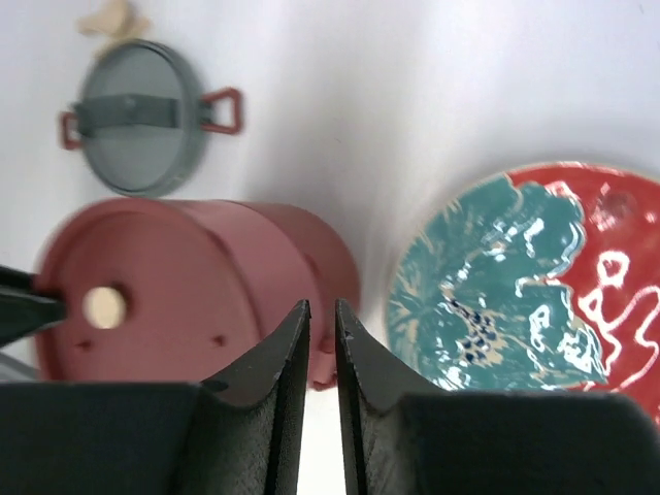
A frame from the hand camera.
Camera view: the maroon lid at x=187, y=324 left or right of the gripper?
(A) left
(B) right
A
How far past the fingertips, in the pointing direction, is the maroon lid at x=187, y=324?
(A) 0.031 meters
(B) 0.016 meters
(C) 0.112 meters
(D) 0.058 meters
B
